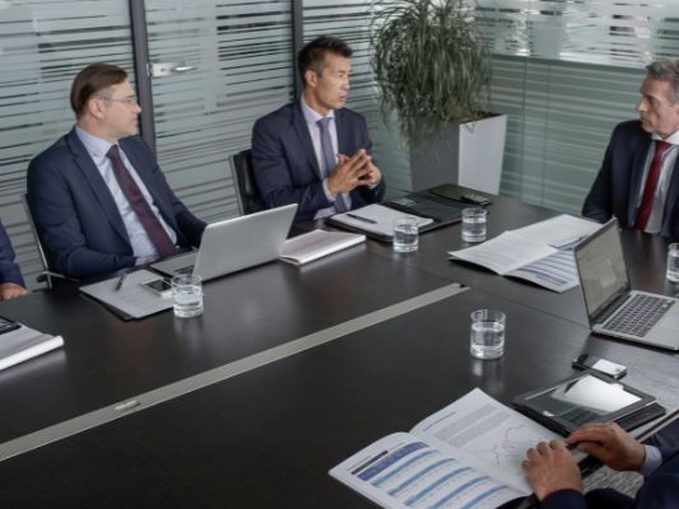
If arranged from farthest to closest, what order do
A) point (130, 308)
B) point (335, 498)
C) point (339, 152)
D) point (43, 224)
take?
point (339, 152)
point (43, 224)
point (130, 308)
point (335, 498)

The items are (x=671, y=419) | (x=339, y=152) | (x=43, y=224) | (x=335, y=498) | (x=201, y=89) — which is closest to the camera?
(x=335, y=498)

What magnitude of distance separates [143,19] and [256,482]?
368cm

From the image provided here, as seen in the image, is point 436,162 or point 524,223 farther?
point 436,162

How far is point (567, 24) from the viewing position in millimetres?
5606

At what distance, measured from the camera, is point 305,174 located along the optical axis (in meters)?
4.20

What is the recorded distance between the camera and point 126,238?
365cm

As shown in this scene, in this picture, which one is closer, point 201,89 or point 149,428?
point 149,428

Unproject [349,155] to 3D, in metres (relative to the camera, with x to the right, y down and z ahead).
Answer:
(0.05, -0.46, 4.36)

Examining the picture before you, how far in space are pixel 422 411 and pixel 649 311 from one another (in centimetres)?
92

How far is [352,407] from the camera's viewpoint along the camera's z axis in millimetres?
2176

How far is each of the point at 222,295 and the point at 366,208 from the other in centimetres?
100

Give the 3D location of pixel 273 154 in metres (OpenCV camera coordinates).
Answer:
(-0.29, -0.44, 4.09)

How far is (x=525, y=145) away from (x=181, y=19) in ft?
7.68

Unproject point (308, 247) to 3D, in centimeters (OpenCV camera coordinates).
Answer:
(-11, -2, 325)

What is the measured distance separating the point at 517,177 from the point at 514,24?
99 cm

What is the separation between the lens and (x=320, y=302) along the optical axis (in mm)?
2824

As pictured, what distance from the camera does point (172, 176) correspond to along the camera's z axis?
5.37m

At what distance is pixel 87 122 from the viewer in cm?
362

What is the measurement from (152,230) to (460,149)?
256cm

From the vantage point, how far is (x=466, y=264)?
3.13 metres

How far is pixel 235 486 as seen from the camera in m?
1.86
